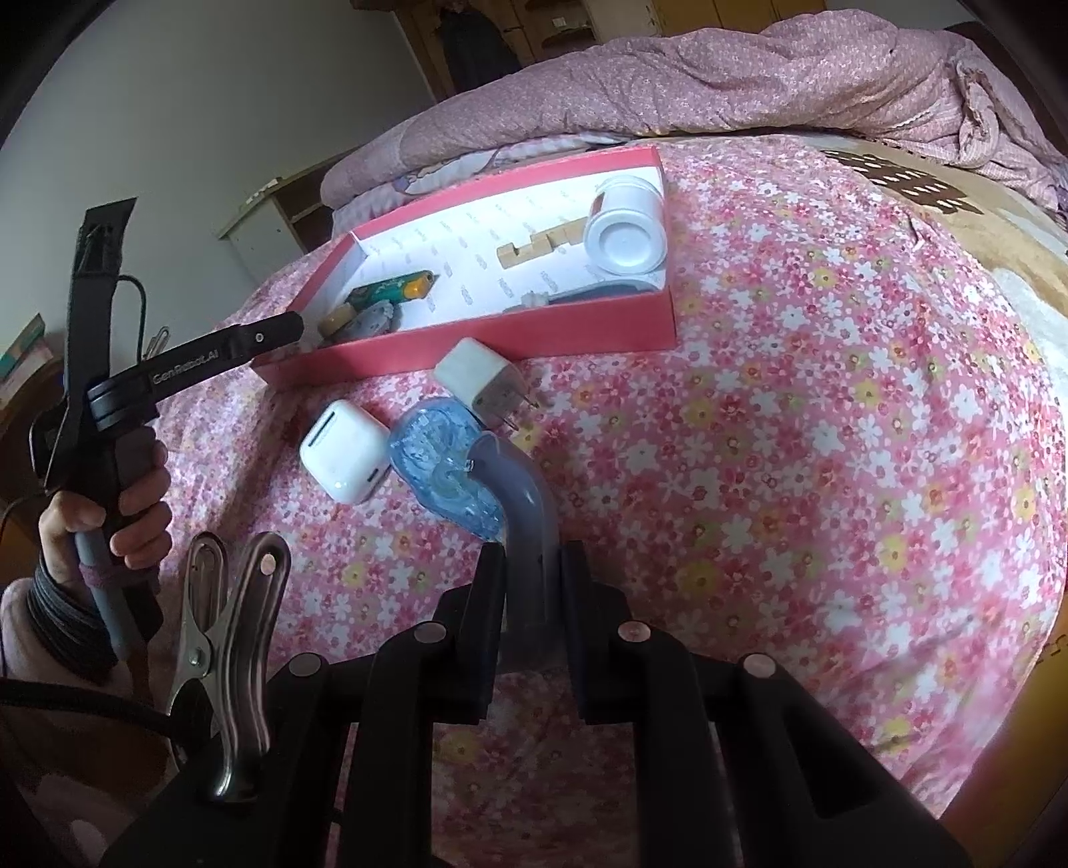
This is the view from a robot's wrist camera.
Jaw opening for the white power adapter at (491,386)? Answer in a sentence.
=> The white power adapter at (491,386) is approximately 23 millimetres in width.
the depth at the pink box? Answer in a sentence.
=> The camera sees the pink box at a depth of 151 millimetres.
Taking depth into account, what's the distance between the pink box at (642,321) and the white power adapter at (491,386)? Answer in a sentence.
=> The distance separating the pink box at (642,321) and the white power adapter at (491,386) is roughly 64 millimetres.
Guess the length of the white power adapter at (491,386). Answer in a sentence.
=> Along its longest axis, the white power adapter at (491,386) measures 37 millimetres.
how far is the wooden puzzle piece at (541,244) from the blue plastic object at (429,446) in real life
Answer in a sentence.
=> As the crow flies, the blue plastic object at (429,446) to the wooden puzzle piece at (541,244) is 141 millimetres.
